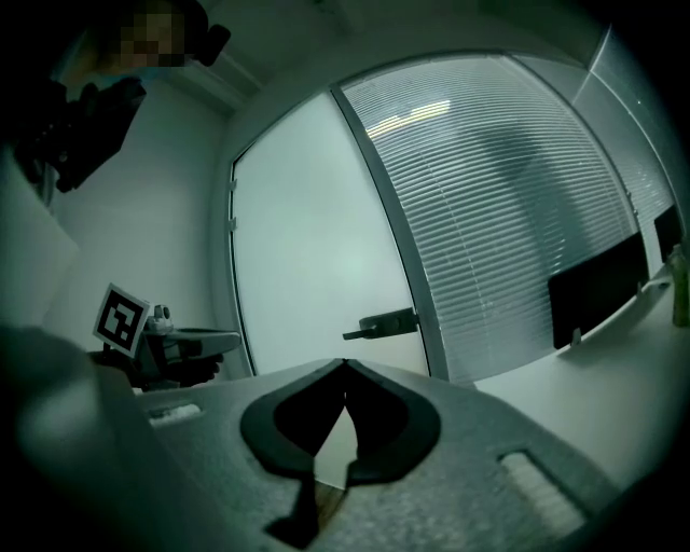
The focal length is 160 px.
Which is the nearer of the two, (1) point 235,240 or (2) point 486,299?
(2) point 486,299

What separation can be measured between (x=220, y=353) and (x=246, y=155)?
1320 mm

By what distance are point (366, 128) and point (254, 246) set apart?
76.9cm

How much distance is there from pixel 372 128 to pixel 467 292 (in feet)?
2.419

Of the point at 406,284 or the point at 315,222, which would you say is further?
the point at 315,222

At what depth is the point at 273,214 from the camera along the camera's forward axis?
28.54 inches

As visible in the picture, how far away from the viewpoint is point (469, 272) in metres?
0.427

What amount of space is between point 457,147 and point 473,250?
0.392m

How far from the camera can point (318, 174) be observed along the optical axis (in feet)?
2.077

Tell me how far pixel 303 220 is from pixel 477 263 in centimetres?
65.5

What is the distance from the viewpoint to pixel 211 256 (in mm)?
919

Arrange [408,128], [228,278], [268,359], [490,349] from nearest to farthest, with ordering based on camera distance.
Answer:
[490,349], [408,128], [268,359], [228,278]

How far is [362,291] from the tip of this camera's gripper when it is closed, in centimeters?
44.1

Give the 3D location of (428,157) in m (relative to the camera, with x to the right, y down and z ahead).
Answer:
(0.298, -0.421, 0.473)

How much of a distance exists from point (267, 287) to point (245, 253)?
0.869ft

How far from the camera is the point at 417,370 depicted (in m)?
0.460

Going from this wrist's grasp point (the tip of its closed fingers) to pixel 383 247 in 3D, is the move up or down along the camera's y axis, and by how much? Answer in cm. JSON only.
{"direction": "up", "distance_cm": 14.2}

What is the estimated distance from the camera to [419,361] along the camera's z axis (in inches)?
18.14

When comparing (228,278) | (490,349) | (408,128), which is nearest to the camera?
(490,349)

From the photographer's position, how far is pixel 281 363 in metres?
0.675

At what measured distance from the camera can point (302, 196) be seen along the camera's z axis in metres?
0.660

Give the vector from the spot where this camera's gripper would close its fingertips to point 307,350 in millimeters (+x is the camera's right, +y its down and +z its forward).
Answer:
(-150, 262, 513)

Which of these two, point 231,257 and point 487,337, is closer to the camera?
point 487,337

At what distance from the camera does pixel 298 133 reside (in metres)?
0.706

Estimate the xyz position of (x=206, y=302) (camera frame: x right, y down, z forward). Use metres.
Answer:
(-0.903, 0.182, 0.851)

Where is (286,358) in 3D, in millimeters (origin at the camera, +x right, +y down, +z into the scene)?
(-272, 384, 665)

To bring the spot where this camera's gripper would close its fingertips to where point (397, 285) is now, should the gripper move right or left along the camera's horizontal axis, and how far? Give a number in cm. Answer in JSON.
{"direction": "right", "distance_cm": 17.1}
